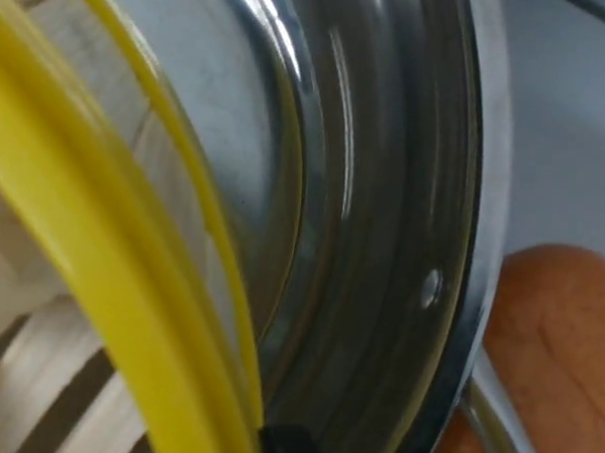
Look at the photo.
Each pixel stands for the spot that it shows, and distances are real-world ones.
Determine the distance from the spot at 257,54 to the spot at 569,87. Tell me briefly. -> Looks like 0.090 m.
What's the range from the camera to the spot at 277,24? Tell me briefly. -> 0.237 m.
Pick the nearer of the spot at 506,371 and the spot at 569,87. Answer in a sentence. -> The spot at 506,371 is nearer.
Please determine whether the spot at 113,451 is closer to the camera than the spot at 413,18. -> yes
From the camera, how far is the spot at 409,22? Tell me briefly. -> Roughly 0.207 m.
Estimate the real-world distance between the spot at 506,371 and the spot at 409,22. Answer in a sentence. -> It's about 0.079 m.
